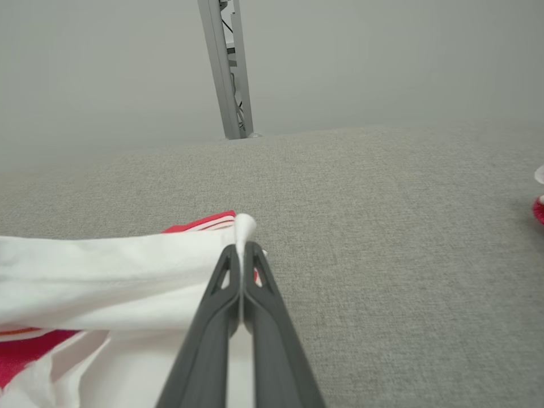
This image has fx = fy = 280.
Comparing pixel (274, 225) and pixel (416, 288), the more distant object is pixel (274, 225).
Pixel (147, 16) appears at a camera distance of 50.7 centimetres.
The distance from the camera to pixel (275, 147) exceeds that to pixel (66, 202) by 6.8 centimetres.
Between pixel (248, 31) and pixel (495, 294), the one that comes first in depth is pixel (495, 294).
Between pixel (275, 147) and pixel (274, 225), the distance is 14.4 centimetres.
